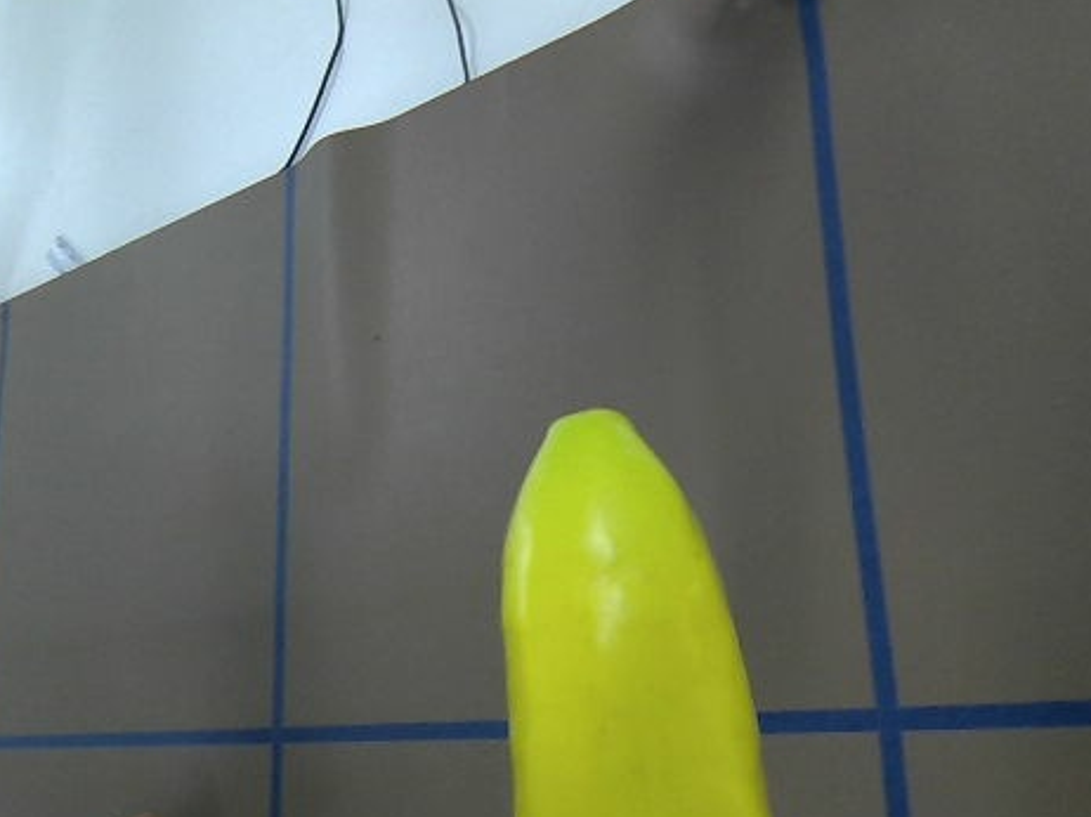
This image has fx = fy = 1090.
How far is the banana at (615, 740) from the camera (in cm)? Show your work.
Physical size ~ 3.2 cm
Opposite edges: (513, 750), (755, 728)
Size in the image = sqrt((755 - 513)**2 + (750 - 728)**2) = 243 px
Distance from the camera = focal length * physical size / size in the image = 1090 * 3.2 / 243 = 14.4 cm
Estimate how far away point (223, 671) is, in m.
0.737
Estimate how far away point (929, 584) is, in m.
0.465
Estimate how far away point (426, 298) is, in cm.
67.7
